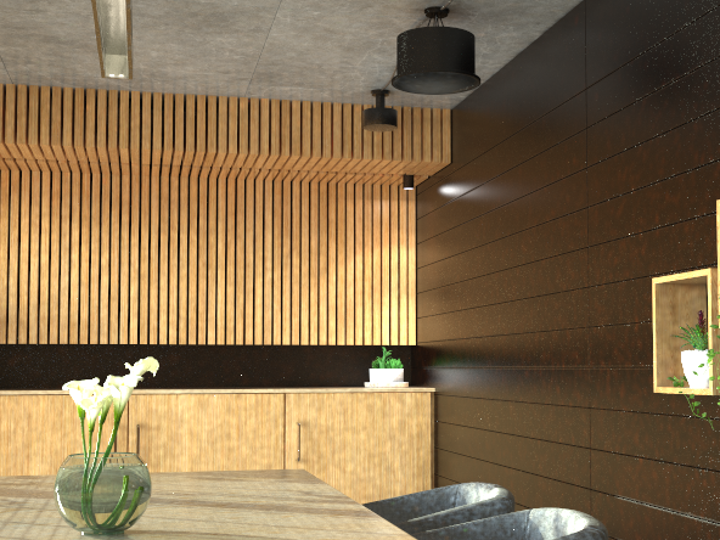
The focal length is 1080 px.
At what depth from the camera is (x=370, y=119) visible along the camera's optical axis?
26.1 ft

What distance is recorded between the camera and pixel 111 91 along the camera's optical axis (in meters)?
8.11

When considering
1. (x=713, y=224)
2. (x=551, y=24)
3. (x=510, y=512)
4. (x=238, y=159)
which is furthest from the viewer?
(x=238, y=159)

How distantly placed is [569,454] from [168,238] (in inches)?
181

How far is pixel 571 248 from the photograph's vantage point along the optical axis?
612 cm

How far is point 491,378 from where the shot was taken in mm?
7464

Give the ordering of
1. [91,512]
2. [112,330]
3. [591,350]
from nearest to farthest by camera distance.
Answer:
1. [91,512]
2. [591,350]
3. [112,330]

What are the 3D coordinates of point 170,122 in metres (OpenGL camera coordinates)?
(-1.41, 1.10, -8.17)

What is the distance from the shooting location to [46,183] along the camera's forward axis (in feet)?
29.7

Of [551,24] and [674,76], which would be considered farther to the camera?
[551,24]

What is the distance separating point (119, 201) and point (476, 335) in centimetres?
345

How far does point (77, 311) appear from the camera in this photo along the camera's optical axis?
29.6ft

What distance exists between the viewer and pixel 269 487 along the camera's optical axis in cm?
461

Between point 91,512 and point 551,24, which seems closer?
point 91,512

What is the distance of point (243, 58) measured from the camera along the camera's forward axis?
7275 mm

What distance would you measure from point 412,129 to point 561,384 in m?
3.04

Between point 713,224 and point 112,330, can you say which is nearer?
point 713,224

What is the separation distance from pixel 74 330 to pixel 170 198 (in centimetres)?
136

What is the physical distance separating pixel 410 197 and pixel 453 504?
521cm

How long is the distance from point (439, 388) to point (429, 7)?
358 centimetres

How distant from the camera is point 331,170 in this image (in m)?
8.95

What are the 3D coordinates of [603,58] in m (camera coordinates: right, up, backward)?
(1.30, 1.12, -5.74)

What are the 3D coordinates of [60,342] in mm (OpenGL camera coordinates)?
(-2462, -598, -8961)
